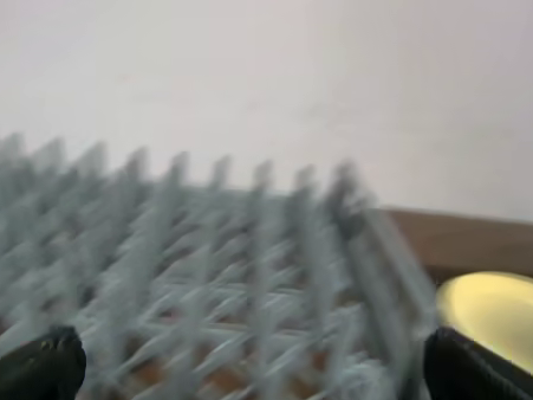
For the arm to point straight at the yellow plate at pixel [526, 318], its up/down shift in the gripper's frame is 21.0 cm down.
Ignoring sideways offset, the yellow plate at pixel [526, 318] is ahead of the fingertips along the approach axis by 24.9 cm.
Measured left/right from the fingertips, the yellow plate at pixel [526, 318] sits 29.9 cm right.
